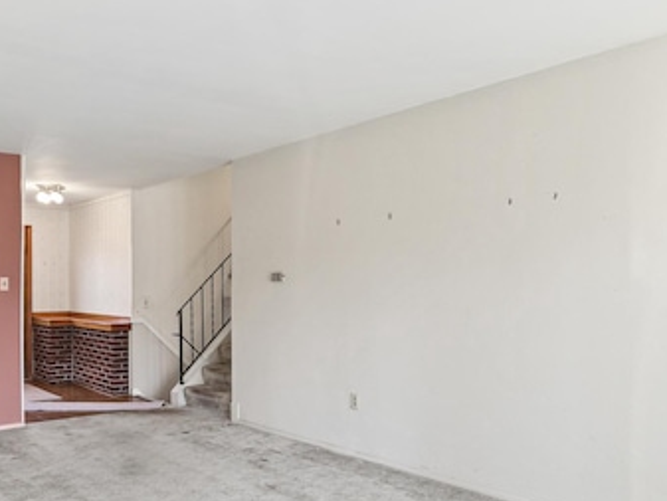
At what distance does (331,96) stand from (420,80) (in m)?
0.54

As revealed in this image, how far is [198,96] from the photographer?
3.97 metres

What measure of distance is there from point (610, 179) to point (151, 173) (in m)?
4.27

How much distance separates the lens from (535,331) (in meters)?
3.82

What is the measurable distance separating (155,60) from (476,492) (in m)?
3.01

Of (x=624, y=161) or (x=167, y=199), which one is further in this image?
(x=167, y=199)

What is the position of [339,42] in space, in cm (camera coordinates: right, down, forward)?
(1, -98, 326)

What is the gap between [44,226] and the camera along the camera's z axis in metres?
8.70

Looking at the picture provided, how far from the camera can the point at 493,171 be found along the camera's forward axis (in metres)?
4.05

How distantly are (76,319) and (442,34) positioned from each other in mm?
6206

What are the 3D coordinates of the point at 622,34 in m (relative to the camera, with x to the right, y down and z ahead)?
(1.29, -0.98, 3.37)

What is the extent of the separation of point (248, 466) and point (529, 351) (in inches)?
75.5

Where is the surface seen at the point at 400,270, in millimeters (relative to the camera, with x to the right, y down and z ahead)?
(420, 136, 4530)

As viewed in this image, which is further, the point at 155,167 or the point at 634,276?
the point at 155,167

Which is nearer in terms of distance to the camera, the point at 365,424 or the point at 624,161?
the point at 624,161

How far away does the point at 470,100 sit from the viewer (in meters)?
4.19

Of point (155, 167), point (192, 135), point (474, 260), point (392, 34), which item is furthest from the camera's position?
point (155, 167)

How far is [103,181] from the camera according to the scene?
6847 millimetres

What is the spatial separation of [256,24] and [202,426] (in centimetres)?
369

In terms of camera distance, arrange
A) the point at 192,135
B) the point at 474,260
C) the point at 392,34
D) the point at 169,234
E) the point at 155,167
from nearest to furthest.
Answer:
the point at 392,34
the point at 474,260
the point at 192,135
the point at 155,167
the point at 169,234

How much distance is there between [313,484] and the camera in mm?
4027

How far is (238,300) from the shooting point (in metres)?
5.79

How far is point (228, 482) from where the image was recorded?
13.1 ft
